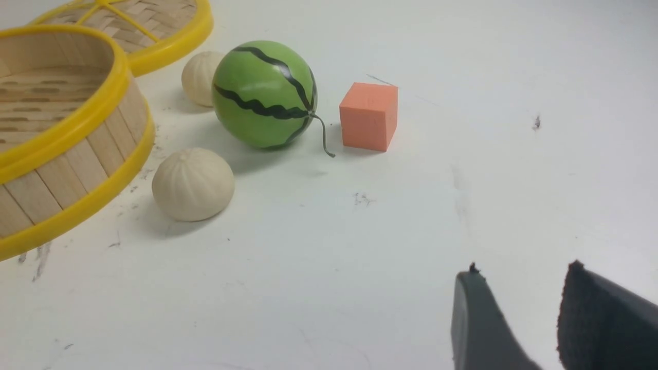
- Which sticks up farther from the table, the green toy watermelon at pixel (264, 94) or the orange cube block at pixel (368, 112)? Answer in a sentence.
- It's the green toy watermelon.
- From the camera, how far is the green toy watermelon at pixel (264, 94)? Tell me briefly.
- 31.1 cm from the camera.
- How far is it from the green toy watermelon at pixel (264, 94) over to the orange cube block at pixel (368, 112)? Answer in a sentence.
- I'd say 7.2 cm.
